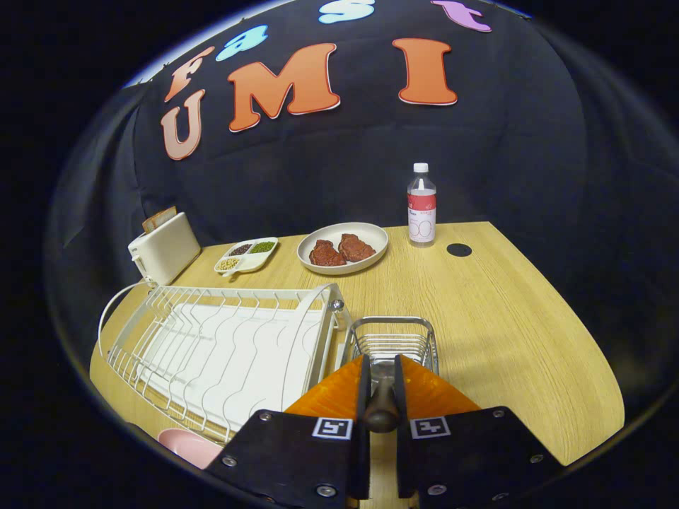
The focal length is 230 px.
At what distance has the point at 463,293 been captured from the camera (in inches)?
11.61

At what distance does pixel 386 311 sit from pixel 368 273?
0.354 ft

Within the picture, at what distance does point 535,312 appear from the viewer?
0.711 ft

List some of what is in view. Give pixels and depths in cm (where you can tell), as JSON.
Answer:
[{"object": "white dish rack", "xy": [224, 346], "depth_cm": 26.7}, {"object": "white toaster", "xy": [163, 247]}, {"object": "wooden table", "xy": [522, 332], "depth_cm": 19.9}, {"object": "round white bowl", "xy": [342, 247], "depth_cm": 46.1}, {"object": "spoon", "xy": [381, 408]}, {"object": "pink plate", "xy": [188, 447]}]

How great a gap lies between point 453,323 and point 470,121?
53.1 cm

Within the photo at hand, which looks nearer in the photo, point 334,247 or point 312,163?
point 334,247

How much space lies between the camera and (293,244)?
55.8 centimetres

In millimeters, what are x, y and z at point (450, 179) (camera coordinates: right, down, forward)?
(274, -225, 512)

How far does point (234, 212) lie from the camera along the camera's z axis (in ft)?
2.294

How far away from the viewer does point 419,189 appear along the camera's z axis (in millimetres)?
387

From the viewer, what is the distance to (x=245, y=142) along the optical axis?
556 millimetres

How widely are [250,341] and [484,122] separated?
69.8cm

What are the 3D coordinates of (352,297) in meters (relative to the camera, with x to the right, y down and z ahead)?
(0.018, 0.074, 0.339)

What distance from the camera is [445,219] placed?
1.908 feet

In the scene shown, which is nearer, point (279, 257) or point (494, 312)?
point (494, 312)

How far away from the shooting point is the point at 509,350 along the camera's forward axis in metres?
0.184

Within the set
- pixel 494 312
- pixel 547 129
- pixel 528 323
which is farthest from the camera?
pixel 547 129

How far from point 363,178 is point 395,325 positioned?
0.438m
